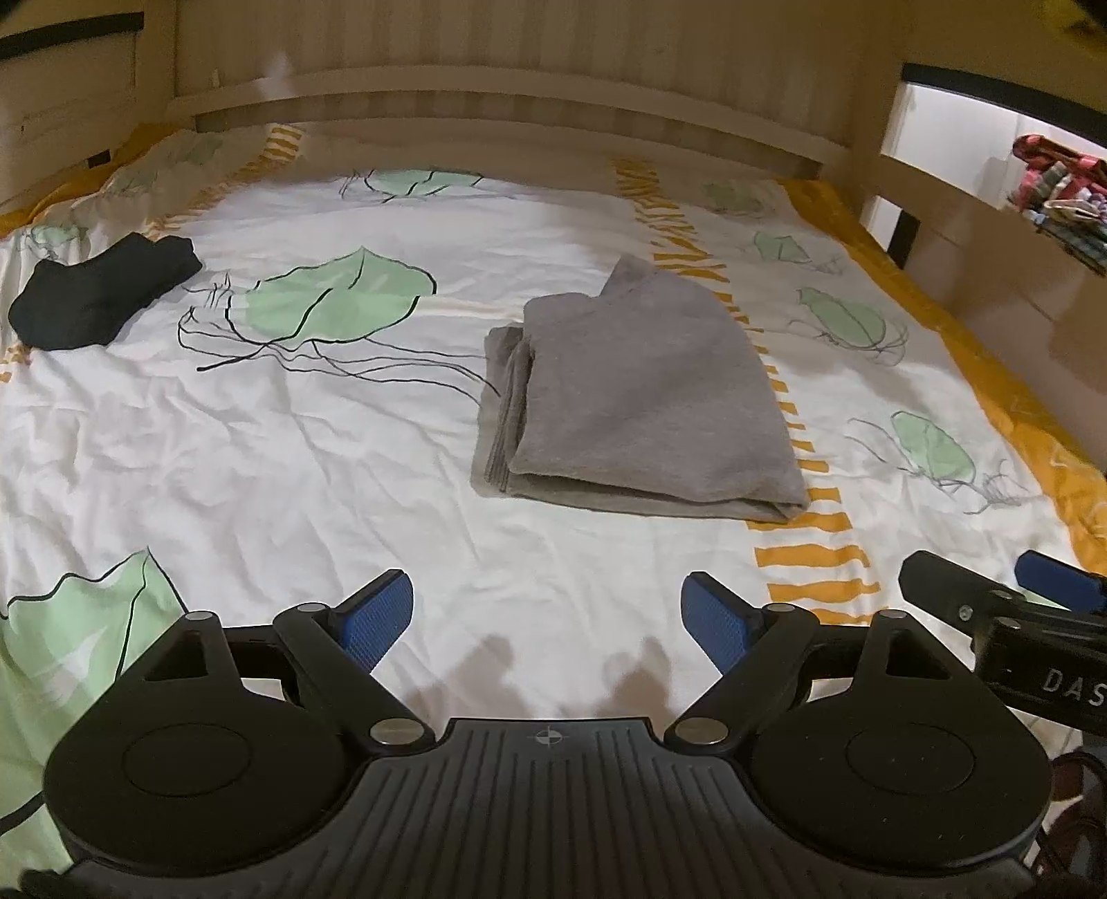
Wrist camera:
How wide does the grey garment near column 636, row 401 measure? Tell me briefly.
I'd put it at 22.1 cm.
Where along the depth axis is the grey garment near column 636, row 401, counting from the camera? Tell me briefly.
The depth is 32.3 cm.
